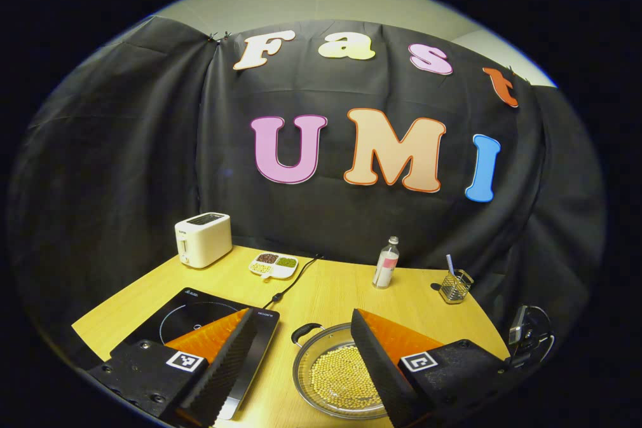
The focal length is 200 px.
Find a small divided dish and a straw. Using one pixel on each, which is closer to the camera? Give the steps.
Small divided dish: pixel (274, 264), depth ~ 65.6 cm
Straw: pixel (450, 264), depth ~ 50.4 cm
Comparison: 50.4 < 65.6
Answer: straw
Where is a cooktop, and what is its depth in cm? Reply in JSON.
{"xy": [187, 312], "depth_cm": 35.1}
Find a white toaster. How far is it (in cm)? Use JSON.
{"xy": [204, 238], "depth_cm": 60.4}
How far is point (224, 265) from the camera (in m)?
0.655
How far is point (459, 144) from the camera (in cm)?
49.0
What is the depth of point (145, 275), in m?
0.508
